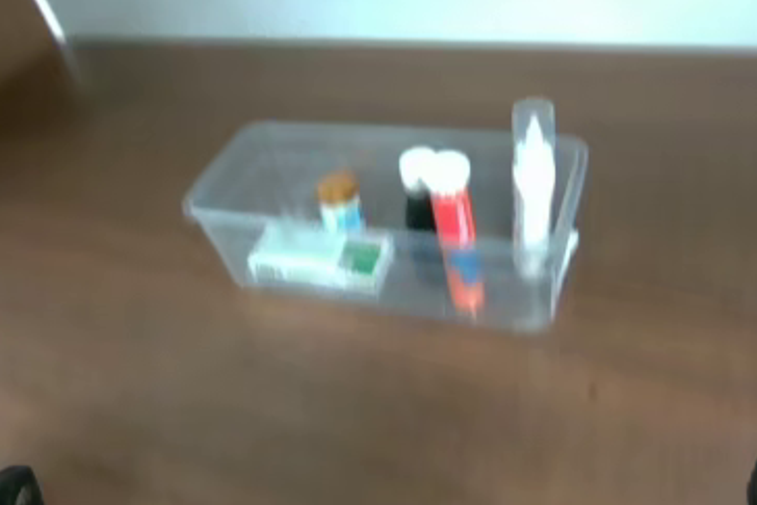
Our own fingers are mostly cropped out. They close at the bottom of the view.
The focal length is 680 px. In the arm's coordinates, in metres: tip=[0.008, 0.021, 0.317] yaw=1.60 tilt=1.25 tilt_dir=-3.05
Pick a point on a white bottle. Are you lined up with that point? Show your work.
White bottle: pixel (535, 129)
Spot straight below the gripper: below the picture
Gap right in the picture ~ 0.081 m
Gap up in the picture ~ 0.375 m
Picture right, in the arm's axes = (cos(yaw), sin(yaw)) = (cos(1.60), sin(1.60)) = (-0.029, 1.000)
Picture up, in the arm's axes = (-sin(yaw), cos(yaw)) = (-1.000, -0.029)
Move = gap right * picture right + gap up * picture up = 0.081 * (-0.029, 1.000) + 0.375 * (-1.000, -0.029) = (-0.377, 0.070) m
Target = tip + move = (0.008, 0.021) + (-0.377, 0.070) = (-0.369, 0.091) m
Length of the move = sqrt((-0.377)**2 + 0.070**2) = 0.383 m
Lined up (within 0.02 m)? 0.383 >= 0.02, so no
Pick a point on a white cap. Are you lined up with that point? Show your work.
White cap: pixel (421, 161)
Spot straight below the gripper: below the picture
Gap right in the picture ~ -0.005 m
Gap up in the picture ~ 0.387 m
Picture right, in the arm's axes = (cos(yaw), sin(yaw)) = (cos(1.60), sin(1.60)) = (-0.029, 1.000)
Picture up, in the arm's axes = (-sin(yaw), cos(yaw)) = (-1.000, -0.029)
Move = gap right * picture right + gap up * picture up = -0.005 * (-0.029, 1.000) + 0.387 * (-1.000, -0.029) = (-0.387, -0.016) m
Target = tip + move = (0.008, 0.021) + (-0.387, -0.016) = (-0.379, 0.005) m
Length of the move = sqrt((-0.387)**2 + (-0.016)**2) = 0.387 m
Lined up (within 0.02 m)? 0.387 >= 0.02, so no
